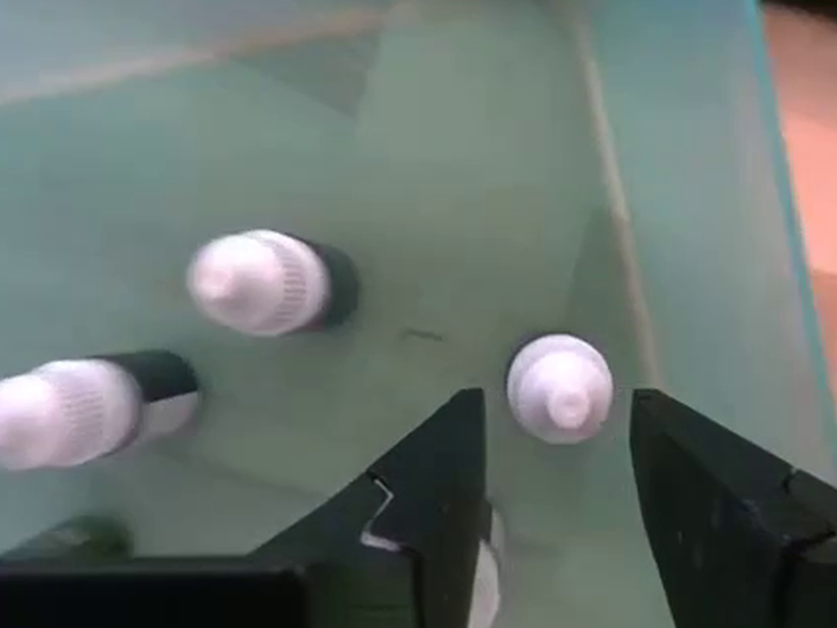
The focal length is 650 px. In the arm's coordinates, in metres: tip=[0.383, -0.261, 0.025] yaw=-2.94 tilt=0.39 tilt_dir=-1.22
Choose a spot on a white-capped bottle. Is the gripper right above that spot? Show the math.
White-capped bottle: pixel (557, 386)
Spot straight below the gripper: (572, 423)
Error right in the image ≈ -0.003 m
Error up in the image ≈ 0.008 m
Image right, in the arm's axes = (cos(yaw), sin(yaw)) = (cos(-2.94), sin(-2.94)) = (-0.980, -0.200)
Image up, in the arm's axes = (-sin(yaw), cos(yaw)) = (0.200, -0.980)
Move = error right × image right + error up × image up = -0.003 × (-0.980, -0.200) + 0.008 × (0.200, -0.980) = (0.005, -0.007) m
Goal = tip + move = (0.383, -0.261) + (0.005, -0.007) = (0.388, -0.268) m
Length of the move = √(0.005² + (-0.007)²) = 0.009 m
Lined up (within 0.02 m)? 0.009 < 0.02, so yes
